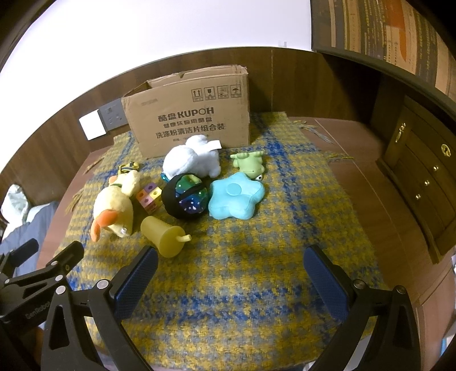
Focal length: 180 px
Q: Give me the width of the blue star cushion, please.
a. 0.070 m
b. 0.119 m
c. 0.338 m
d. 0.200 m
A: a
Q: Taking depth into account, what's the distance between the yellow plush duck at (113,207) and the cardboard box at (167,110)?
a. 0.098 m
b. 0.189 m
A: b
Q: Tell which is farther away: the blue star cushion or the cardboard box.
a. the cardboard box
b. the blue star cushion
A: a
